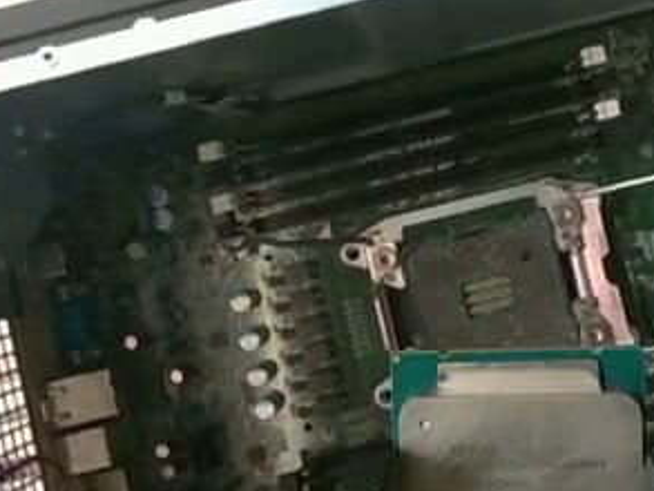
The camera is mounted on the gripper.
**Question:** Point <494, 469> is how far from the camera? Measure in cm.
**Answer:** approx. 15.8 cm

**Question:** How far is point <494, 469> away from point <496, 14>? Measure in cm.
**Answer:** approx. 17.2 cm

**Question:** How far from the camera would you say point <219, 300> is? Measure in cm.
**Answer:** approx. 35.6 cm

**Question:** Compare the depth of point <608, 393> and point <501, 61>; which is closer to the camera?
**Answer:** point <608, 393>

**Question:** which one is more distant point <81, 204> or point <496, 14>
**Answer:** point <81, 204>

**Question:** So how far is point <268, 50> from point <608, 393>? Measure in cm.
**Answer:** approx. 16.7 cm

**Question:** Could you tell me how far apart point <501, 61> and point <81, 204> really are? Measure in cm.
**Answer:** approx. 17.3 cm

